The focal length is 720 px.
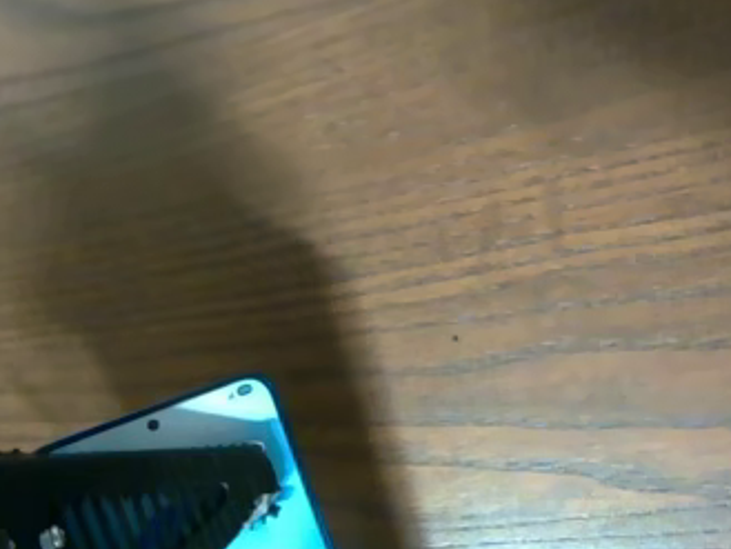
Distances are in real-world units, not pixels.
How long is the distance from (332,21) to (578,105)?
0.097 metres

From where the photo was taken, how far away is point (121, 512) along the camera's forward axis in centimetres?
18.4

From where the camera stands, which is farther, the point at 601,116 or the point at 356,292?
the point at 356,292

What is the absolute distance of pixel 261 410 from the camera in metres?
0.214

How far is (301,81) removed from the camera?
0.277 m

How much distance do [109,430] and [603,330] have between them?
0.155m

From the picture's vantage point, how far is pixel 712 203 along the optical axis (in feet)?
0.729

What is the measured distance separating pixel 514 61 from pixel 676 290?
0.092 metres

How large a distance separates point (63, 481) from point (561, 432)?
0.499 ft

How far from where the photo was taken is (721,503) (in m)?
0.217

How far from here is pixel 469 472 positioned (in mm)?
246

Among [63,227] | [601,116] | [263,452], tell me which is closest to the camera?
[263,452]

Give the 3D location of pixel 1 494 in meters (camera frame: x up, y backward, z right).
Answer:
(-0.052, -0.166, -0.086)

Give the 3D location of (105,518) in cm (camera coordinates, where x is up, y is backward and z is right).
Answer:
(-6.3, -18.2, -6.7)

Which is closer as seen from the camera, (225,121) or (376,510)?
(376,510)

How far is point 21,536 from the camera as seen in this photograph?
167mm

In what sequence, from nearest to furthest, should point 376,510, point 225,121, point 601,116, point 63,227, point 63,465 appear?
point 63,465 < point 601,116 < point 376,510 < point 225,121 < point 63,227

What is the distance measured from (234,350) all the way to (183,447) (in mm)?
83

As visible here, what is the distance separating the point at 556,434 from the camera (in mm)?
236

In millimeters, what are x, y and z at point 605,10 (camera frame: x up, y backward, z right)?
(85, -237, 77)

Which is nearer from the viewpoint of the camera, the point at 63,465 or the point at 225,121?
the point at 63,465

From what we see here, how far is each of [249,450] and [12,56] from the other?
232 mm

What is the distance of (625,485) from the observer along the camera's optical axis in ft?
0.746
